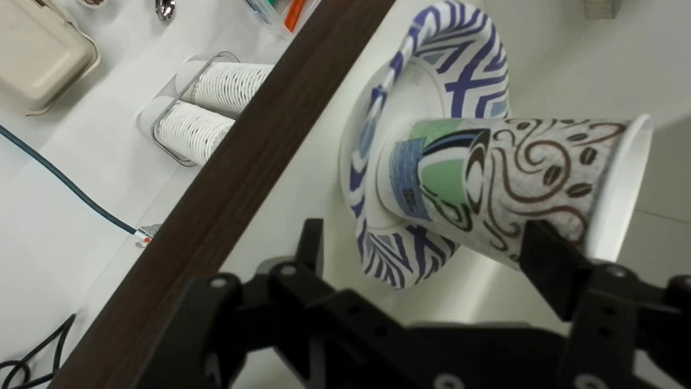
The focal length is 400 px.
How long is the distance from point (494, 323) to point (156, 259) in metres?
0.34

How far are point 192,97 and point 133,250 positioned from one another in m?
0.32

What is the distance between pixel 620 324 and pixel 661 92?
0.24 m

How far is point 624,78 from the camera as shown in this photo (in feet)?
0.85

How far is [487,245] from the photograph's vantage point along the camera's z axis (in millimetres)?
186

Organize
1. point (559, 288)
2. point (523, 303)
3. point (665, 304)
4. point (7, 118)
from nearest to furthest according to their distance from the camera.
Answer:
point (665, 304) < point (559, 288) < point (523, 303) < point (7, 118)

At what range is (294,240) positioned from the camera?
19.6 cm

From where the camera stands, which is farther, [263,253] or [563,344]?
[263,253]

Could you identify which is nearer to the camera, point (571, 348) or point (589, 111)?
point (571, 348)

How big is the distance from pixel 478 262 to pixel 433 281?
0.294 feet

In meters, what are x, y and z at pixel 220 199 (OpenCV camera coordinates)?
(-0.062, 0.002, 0.192)

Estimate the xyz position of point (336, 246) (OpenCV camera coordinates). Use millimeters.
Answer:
(-7, 28, 221)

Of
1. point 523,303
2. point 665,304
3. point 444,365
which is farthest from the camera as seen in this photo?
point 523,303

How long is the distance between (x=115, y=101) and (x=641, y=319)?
2.632ft

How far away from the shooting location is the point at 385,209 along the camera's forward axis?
0.745ft

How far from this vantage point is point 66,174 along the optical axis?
0.69 meters

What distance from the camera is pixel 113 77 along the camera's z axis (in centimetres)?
69.3

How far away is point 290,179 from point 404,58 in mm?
73

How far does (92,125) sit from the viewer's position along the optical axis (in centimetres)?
69.1

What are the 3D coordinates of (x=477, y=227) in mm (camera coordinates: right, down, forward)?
(60, 15, 184)

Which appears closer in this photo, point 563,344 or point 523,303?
point 563,344

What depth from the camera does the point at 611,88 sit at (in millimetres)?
271

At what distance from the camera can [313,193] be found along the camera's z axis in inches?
7.77
